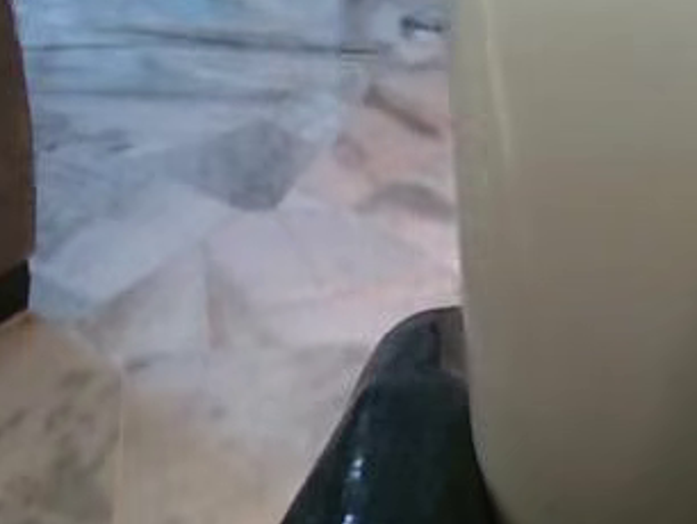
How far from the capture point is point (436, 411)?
0.202ft

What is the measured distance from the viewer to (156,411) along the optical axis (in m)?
1.074

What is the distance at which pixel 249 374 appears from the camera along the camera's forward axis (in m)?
1.125

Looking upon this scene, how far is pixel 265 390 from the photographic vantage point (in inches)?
43.47

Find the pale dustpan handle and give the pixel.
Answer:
(659, 231)

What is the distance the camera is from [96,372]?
3.691 ft

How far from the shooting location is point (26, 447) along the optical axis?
3.375 ft

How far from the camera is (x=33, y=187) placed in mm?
1092

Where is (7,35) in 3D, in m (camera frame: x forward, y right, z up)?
(0.991, -0.327, 0.218)

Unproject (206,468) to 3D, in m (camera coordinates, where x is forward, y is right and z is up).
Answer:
(1.009, -0.151, -0.223)

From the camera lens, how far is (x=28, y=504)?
968mm
